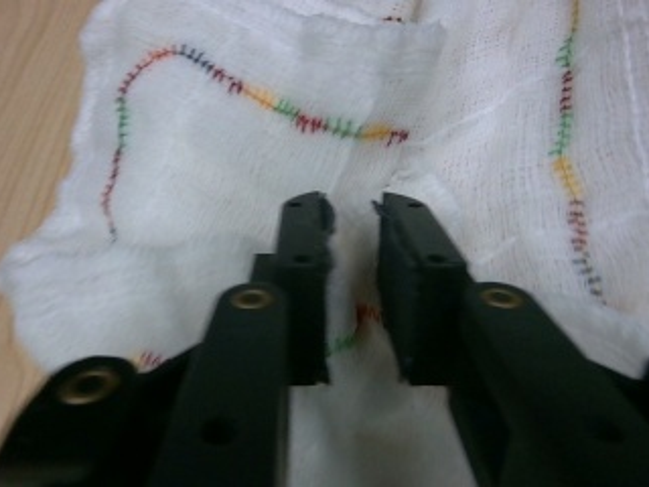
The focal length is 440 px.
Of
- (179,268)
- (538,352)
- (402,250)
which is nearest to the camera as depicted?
(538,352)

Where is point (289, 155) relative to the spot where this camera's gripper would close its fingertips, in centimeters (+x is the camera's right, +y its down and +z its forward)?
(-1.4, -2.0, 1.3)

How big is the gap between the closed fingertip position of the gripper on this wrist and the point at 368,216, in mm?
7

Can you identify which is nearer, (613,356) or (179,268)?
(613,356)

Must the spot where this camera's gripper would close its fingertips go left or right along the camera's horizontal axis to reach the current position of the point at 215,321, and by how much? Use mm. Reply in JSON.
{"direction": "left", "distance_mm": 21}

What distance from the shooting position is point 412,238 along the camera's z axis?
88 millimetres

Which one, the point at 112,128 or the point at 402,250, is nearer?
the point at 402,250

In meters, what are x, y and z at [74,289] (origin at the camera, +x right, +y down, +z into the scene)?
(-0.064, 0.012, 0.112)

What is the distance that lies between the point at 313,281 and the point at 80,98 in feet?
0.458

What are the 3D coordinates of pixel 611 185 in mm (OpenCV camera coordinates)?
(67, -13, 102)

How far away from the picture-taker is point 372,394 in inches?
3.92

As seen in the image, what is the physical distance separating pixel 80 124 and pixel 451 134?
0.126 metres

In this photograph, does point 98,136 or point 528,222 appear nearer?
point 528,222

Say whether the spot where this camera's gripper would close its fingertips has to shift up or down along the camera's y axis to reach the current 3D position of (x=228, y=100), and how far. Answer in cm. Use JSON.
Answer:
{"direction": "up", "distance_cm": 3.6}

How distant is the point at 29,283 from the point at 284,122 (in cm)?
8.0

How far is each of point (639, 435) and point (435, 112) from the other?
0.095 meters

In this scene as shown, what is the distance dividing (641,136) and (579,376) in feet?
0.258

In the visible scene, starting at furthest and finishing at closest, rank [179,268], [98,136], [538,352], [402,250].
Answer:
1. [98,136]
2. [179,268]
3. [402,250]
4. [538,352]

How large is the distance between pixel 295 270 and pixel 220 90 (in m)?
0.073

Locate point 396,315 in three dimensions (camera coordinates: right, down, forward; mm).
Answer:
(15, 15, 91)

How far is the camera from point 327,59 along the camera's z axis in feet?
0.405

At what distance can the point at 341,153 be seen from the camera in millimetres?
118

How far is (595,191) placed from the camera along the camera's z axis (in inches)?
4.07

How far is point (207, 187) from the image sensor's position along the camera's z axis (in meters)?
0.124

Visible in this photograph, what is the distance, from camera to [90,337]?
108mm

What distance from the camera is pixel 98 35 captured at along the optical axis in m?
0.139

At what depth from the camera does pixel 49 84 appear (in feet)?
0.557
